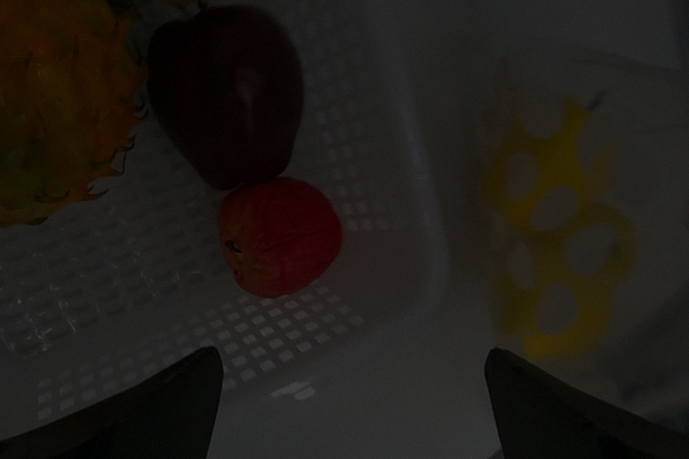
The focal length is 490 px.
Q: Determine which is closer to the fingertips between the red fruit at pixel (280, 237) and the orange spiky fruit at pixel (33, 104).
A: the red fruit
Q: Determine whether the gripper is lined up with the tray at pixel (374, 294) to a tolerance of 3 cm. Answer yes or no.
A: no
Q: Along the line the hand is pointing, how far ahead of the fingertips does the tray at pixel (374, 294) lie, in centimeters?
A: 9.5 cm
